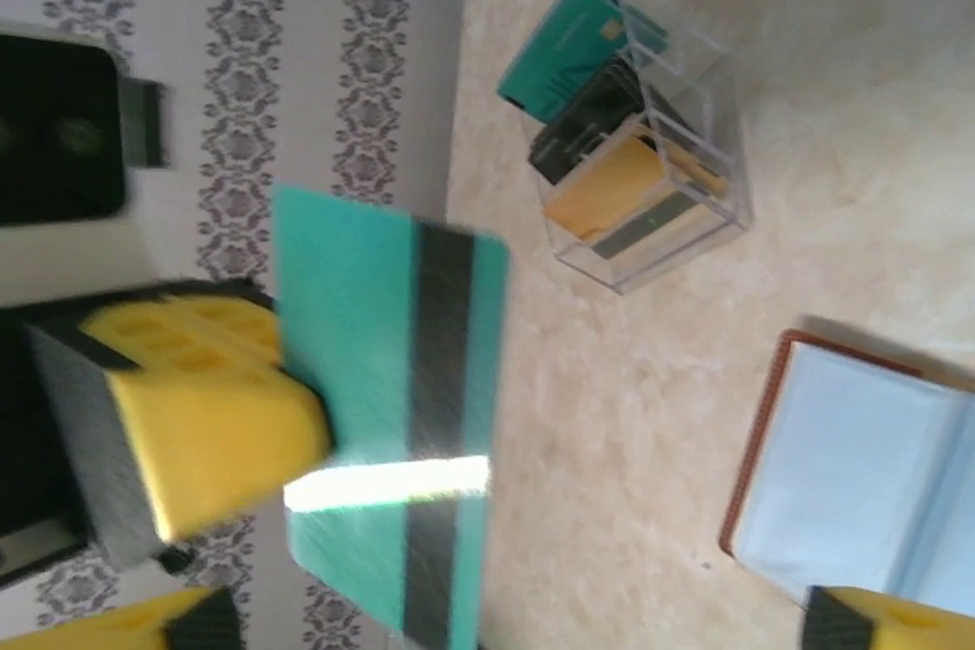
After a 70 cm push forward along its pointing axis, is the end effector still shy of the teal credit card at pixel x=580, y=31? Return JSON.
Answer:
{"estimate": false}
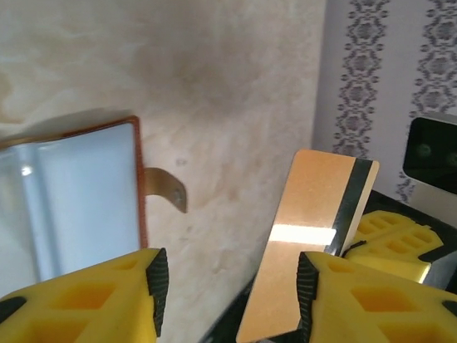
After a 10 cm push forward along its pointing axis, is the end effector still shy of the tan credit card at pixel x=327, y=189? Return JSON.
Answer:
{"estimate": false}
